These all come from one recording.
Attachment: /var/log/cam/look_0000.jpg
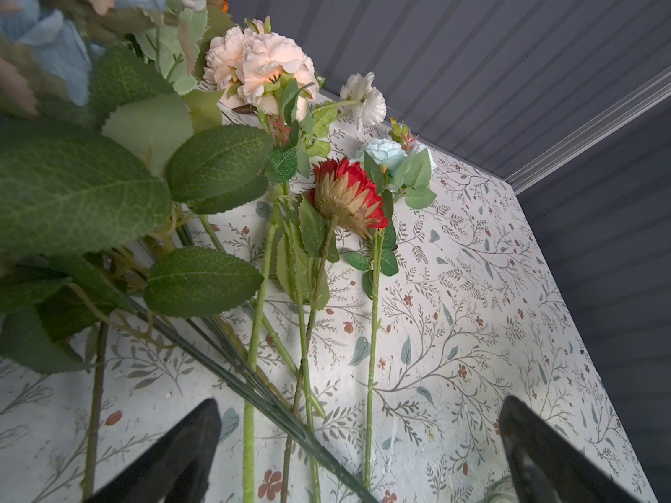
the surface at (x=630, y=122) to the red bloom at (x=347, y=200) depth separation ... 11.0 in
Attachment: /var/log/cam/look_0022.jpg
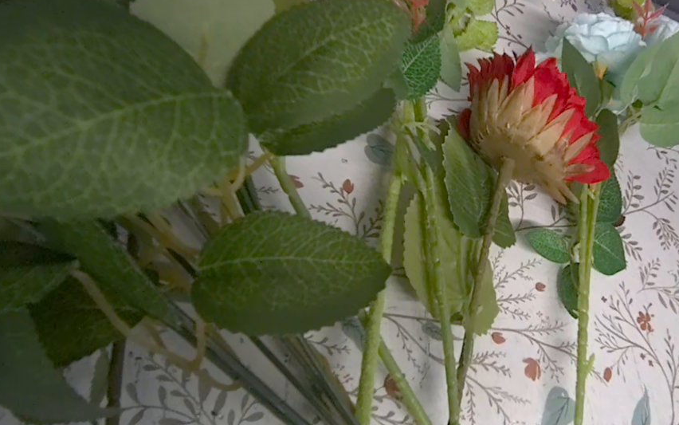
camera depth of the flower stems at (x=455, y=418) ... 8.8 in
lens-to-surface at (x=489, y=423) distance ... 9.8 in
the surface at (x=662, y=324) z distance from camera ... 12.0 in
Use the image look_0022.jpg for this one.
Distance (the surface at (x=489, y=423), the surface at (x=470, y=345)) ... 1.6 in
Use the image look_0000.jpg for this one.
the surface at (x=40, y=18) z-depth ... 4.3 in
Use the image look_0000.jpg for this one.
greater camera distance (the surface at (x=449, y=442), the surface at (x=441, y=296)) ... the surface at (x=441, y=296)
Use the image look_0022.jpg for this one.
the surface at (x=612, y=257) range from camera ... 12.3 in
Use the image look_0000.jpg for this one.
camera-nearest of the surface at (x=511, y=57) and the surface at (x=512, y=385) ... the surface at (x=512, y=385)
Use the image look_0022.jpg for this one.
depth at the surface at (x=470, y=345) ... 9.5 in
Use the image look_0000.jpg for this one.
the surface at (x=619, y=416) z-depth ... 20.4 in
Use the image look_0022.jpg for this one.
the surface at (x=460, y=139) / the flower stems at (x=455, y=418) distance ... 5.5 in
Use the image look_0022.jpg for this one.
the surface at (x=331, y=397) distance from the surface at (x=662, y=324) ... 8.9 in
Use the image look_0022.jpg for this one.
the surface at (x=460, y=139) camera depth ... 11.4 in
